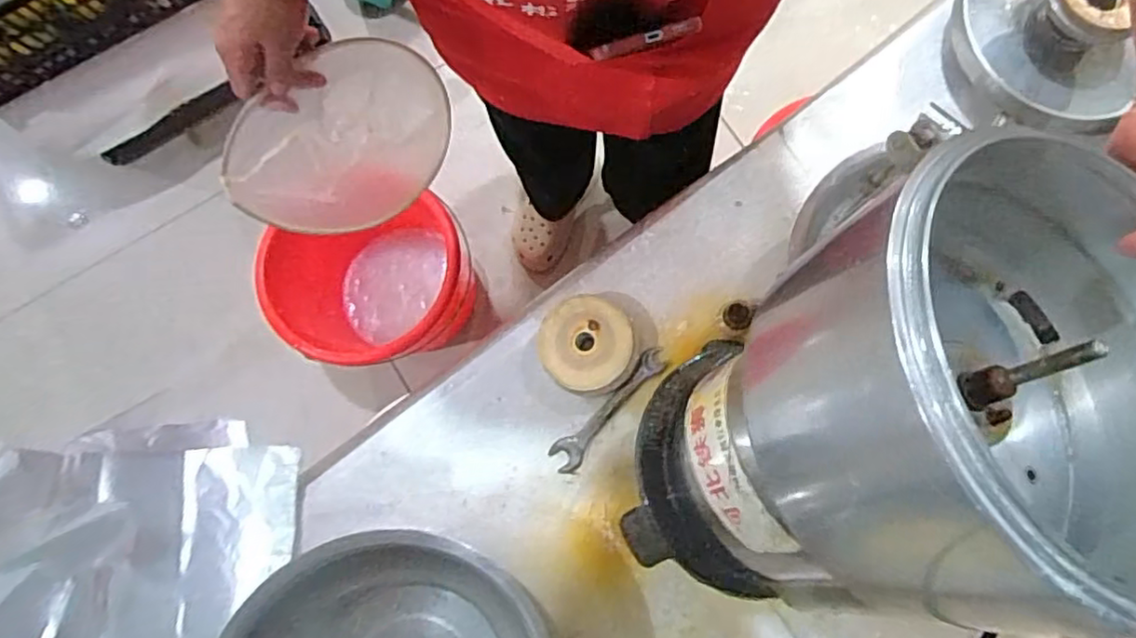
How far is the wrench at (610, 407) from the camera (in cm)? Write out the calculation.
Opposite edges: (665, 361), (558, 468)
Actual span parallel to the image plane ≈ 16.2 cm
Span in pixels = √((665 - 558)² + (468 - 361)²) = 151 px
Focal length ≈ 650 px
Distance from the camera = focal length · actual span / span in pixels = 650 · 16.2 / 151 = 69.7 cm
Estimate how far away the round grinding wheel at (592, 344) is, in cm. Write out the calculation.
Opposite edges: (536, 344), (636, 344)
Actual span parallel to the image plane ≈ 10.8 cm
Span in pixels = 636 - 536 = 100 px
Distance from the camera = focal length · actual span / span in pixels = 650 · 10.8 / 100 = 70.2 cm
